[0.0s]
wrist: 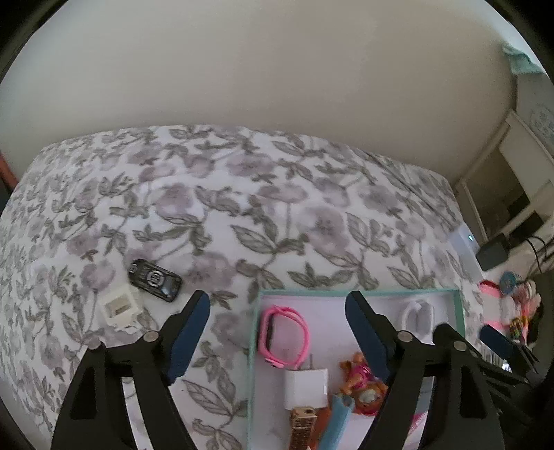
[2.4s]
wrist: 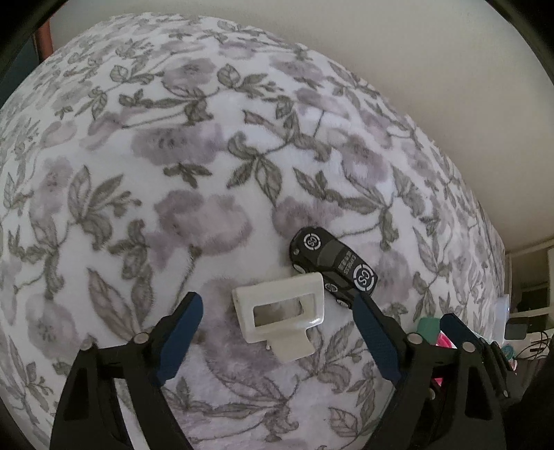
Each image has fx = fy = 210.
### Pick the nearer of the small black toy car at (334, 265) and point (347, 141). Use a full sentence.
Comparing the small black toy car at (334, 265) with point (347, 141), the nearer to the camera is the small black toy car at (334, 265).

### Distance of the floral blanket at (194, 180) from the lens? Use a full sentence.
The floral blanket at (194, 180) lies at roughly 144 millimetres from the camera.

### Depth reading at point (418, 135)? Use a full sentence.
The camera depth at point (418, 135) is 256 millimetres.

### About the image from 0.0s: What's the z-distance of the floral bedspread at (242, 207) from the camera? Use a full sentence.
Measured from the camera, the floral bedspread at (242, 207) is 272 millimetres away.

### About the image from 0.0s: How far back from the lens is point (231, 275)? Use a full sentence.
Point (231, 275) is at a depth of 237 millimetres.

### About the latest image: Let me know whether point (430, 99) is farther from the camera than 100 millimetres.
Yes.

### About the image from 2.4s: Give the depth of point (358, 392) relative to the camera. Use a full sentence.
The range from the camera to point (358, 392) is 140 millimetres.

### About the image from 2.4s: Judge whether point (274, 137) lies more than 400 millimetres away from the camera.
No.

